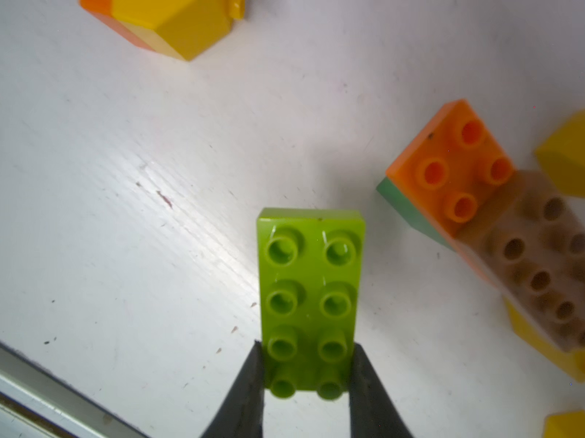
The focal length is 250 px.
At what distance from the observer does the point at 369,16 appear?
113mm

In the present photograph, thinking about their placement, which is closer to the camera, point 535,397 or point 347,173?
point 347,173

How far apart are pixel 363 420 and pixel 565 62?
187 mm

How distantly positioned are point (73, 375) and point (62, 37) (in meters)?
0.163

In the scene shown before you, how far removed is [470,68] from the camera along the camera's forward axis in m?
0.120

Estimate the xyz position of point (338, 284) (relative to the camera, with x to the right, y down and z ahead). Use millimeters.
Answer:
(15, 19, 78)

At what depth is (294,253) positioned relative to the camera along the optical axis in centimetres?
7.4

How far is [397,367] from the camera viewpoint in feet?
0.524

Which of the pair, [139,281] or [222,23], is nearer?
[222,23]

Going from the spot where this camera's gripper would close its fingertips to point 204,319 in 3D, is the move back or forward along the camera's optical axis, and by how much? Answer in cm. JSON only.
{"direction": "forward", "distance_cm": 4.9}

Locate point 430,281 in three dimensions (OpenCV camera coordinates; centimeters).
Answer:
(8.4, 3.6, 14.7)

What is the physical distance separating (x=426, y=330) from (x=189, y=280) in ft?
0.484

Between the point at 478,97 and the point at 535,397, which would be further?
the point at 535,397

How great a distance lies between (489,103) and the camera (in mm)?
125

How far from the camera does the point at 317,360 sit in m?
0.085

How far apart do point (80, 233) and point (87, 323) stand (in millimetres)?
48

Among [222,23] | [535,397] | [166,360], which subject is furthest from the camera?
[535,397]

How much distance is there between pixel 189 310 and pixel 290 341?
85 millimetres

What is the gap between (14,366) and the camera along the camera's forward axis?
0.144 m

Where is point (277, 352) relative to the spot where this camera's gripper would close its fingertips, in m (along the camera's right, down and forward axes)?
(-0.010, -0.008, -0.012)

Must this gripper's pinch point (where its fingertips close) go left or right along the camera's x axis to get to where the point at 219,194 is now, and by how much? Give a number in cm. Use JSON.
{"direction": "left", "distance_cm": 4.2}

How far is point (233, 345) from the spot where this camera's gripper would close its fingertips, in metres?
0.070

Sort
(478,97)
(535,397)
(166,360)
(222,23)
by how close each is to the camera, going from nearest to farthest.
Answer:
(222,23)
(478,97)
(166,360)
(535,397)

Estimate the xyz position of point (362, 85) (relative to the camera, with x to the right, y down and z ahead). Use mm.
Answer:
(35, -61, 120)

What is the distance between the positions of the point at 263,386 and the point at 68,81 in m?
0.145

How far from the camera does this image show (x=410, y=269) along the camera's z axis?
0.472 feet

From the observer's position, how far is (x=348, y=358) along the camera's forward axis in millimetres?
85
